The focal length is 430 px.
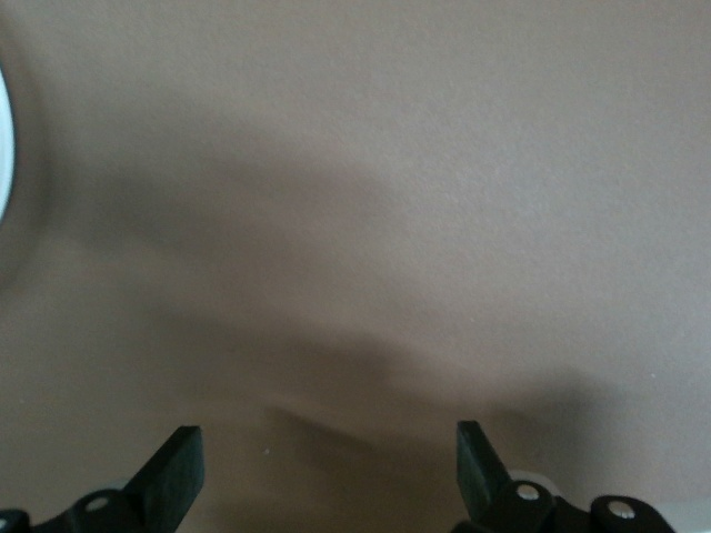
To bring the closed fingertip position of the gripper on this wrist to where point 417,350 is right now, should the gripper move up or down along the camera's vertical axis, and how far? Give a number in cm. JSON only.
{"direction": "up", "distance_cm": 2.9}

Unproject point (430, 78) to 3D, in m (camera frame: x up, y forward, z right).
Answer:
(0.070, 0.156, 0.026)

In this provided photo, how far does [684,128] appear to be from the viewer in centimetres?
16.5

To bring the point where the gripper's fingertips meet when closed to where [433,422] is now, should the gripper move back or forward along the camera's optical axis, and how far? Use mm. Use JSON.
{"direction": "forward", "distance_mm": 24}

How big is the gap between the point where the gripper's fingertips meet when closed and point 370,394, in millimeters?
26

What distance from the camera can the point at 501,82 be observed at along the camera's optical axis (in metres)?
0.16

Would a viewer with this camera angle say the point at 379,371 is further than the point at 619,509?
Yes

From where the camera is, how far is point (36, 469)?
0.18 m

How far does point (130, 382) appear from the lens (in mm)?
177

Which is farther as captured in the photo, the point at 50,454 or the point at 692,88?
the point at 50,454

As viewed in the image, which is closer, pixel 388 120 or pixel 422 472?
pixel 388 120

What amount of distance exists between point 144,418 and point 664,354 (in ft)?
0.74

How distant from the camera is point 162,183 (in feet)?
0.52

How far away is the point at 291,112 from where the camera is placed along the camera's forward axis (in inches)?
6.15

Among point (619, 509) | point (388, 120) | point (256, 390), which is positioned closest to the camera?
point (619, 509)

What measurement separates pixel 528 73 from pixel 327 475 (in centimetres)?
18.5

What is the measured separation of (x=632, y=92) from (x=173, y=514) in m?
0.21

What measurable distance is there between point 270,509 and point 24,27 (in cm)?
21.0

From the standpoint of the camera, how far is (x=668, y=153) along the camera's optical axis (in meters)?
0.17

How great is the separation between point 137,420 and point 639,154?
9.09 inches

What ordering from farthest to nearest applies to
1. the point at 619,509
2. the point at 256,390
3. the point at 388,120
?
the point at 256,390
the point at 388,120
the point at 619,509

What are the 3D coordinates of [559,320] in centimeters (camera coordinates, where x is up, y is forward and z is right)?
(-2.1, 18.1, 8.4)

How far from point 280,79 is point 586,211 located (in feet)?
0.42

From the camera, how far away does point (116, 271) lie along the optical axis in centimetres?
16.6

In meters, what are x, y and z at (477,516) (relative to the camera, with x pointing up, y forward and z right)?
(-0.069, 0.120, 0.033)

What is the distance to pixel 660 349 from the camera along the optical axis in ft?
0.61

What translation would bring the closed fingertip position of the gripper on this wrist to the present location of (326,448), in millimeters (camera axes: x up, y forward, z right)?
(-15, 24, -4)
